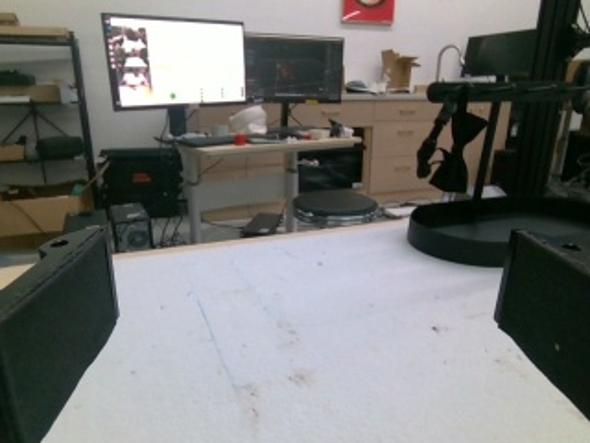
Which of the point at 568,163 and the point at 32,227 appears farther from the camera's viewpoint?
the point at 568,163

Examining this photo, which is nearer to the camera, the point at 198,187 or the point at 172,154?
the point at 198,187

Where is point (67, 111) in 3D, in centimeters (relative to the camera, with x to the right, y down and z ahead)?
(-163.1, -78.6, 274.0)

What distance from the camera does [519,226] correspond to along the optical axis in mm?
597

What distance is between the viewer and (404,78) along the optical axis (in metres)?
3.252

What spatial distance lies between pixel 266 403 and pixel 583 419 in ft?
0.600

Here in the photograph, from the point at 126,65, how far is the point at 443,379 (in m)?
1.645

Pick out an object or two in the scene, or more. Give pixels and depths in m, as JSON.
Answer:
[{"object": "tray", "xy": [465, 250], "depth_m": 0.452}]

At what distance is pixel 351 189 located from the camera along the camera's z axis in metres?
3.204

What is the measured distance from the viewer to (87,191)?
7.965ft

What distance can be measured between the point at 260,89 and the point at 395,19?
6.290ft

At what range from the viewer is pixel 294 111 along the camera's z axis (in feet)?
8.952

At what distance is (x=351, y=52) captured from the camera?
322.0cm

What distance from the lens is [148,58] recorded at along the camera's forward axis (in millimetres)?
1574

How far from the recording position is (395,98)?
3028mm

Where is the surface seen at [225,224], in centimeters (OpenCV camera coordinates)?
(-48.7, 1.9, 277.5)

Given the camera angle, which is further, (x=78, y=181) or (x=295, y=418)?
(x=78, y=181)

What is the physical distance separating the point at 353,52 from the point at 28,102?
7.804ft
